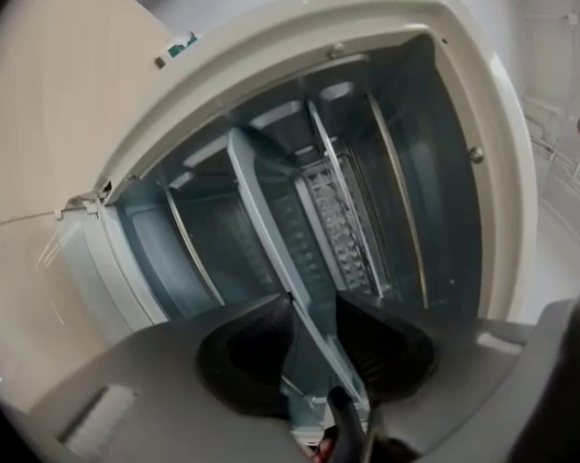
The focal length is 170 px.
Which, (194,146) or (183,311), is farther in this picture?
(183,311)

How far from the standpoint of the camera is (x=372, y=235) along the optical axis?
0.932 ft

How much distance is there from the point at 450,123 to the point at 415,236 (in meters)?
0.089

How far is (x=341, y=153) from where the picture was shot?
0.816 feet

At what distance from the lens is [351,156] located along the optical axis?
0.245 meters

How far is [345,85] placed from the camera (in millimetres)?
63

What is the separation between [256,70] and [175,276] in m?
0.158

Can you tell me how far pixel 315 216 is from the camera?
0.969 feet

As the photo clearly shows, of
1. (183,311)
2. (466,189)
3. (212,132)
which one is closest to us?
(466,189)

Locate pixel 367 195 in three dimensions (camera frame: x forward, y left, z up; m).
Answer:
(0.261, -0.132, 0.062)

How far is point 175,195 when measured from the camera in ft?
0.469

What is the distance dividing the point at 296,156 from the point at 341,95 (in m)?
0.127

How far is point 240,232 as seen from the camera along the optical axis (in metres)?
0.270

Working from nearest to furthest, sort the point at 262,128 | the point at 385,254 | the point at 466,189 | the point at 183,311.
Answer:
the point at 466,189 < the point at 262,128 < the point at 183,311 < the point at 385,254

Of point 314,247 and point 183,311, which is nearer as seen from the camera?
point 183,311

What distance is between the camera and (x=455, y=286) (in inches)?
3.17

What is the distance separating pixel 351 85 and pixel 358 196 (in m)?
0.225

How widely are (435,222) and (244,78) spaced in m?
0.132

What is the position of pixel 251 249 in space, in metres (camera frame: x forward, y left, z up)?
(0.287, 0.066, -0.030)

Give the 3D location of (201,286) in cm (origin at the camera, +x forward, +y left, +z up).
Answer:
(15.7, 8.8, -5.5)

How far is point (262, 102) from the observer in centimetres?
6.5

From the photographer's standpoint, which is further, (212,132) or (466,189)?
(212,132)

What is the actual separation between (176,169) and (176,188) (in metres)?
0.039
